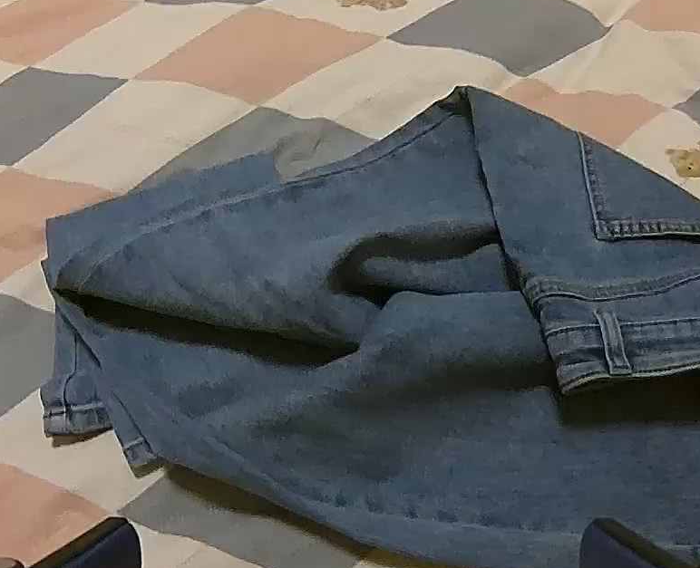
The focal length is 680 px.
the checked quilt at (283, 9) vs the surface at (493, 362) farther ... checked quilt at (283, 9)
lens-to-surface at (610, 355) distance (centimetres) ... 35.7
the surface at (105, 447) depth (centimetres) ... 40.9
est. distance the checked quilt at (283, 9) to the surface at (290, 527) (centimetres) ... 50.1
